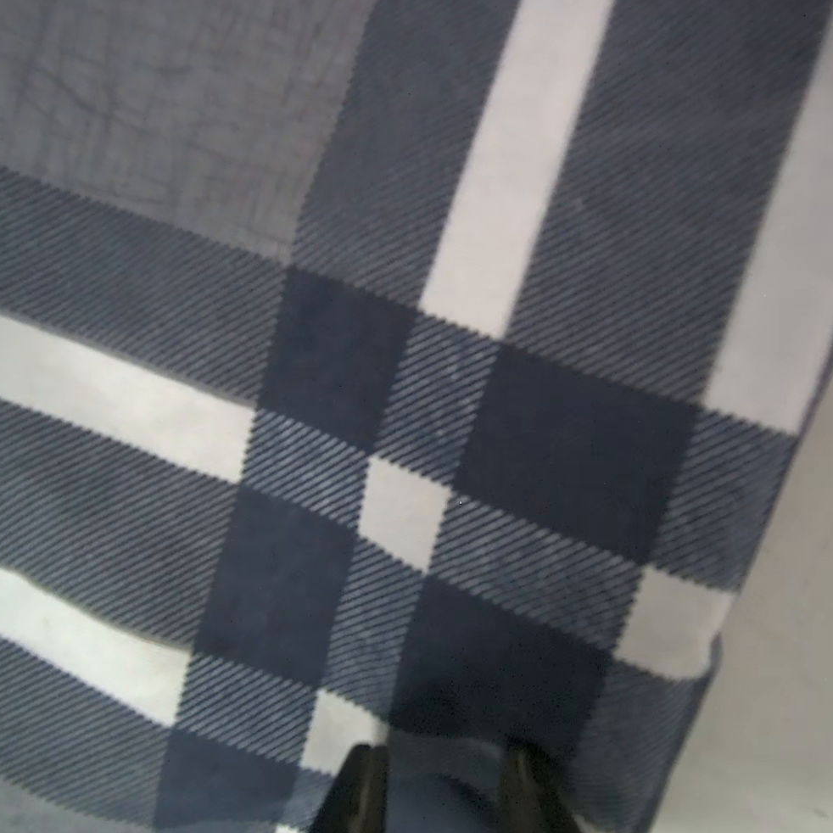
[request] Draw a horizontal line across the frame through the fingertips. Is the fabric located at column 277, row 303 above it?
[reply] yes
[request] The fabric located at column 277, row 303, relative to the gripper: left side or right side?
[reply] left
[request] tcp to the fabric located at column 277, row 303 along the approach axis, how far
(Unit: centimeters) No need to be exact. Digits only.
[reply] 3
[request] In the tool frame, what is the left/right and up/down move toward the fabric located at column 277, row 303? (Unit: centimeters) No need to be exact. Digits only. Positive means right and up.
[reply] -2, 7
